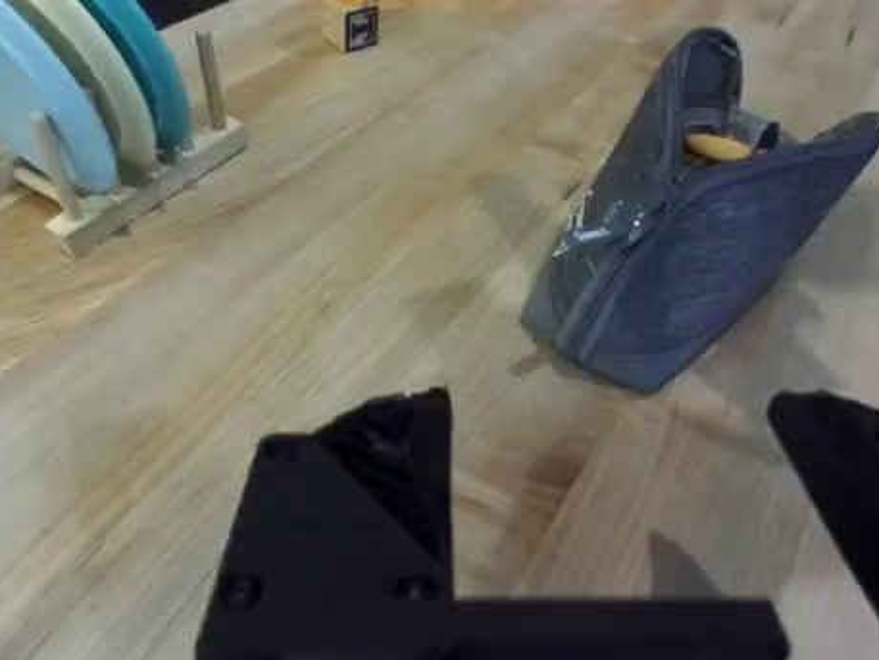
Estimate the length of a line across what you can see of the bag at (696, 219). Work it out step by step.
Physical size ≈ 10.8 cm
Edges: (603, 164), (781, 270)
Size in the image = sqrt((781 - 603)^2 + (270 - 164)^2) = 207 px
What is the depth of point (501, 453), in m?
0.303
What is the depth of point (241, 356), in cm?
31.9
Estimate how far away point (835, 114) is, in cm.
54.0
